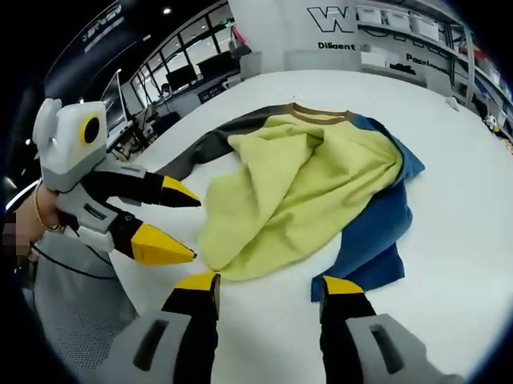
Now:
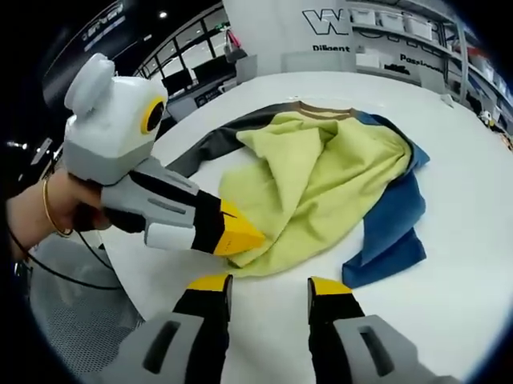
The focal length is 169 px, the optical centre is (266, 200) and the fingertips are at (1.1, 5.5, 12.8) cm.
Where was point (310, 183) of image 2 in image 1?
[290, 192]
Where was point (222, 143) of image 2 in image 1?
[216, 146]
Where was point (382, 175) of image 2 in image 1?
[368, 186]
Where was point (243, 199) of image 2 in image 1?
[224, 205]
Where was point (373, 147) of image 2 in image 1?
[359, 156]
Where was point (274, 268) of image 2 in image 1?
[248, 274]
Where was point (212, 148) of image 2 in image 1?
[205, 151]
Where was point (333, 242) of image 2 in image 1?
[307, 253]
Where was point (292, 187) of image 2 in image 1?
[269, 196]
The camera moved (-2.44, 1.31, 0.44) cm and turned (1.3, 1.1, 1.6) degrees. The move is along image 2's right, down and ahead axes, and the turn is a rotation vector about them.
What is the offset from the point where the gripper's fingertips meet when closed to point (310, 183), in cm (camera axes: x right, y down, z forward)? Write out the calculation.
In image 1: (290, 192)
Lens distortion: small
Corrected for the turn = (290, 192) rotated by (-1.3, -1.1, -1.6) degrees = (287, 195)
Shift in x = 287 - 310 = -23 px
Pixels from centre = 287 - 266 = 21 px
Depth = (focal length * move right - pixels from centre * move ahead) / shift = (169 * (-2.44) - 21 * 0.44) / (-23) = (-412.36 - 9.24) / (-23) = -421.6 / (-23) = 18.3 cm
Right of the camera = (x - centre x) * depth / focal length = (310 - 266) * 18.3 / 169 = 4.8 cm
Down from the camera = (y - centre y) * depth / focal length = (183 - 200) * 18.3 / 169 = -1.8 cm
From the fingertips = (right, down, depth) - fingertips = (4.8, -1.8, 18.3) - (1.1, 5.5, 12.8) = (3.7, -7.3, 5.5) cm
If I closed now, would that point be between the fingertips? no
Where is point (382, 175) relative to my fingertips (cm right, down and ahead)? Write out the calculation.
In image 1: (368, 186)
Lens distortion: too large to triangulate
Depth by eye: about 15.3 cm
Right of the camera: about 12.8 cm
Down from the camera: about -2.8 cm
From the fingertips = (right, down, depth) - fingertips = (12.8, -2.8, 15.3) - (1.1, 5.5, 12.8) = (11.7, -8.3, 2.5) cm
If I closed now, would that point be between the fingertips? no
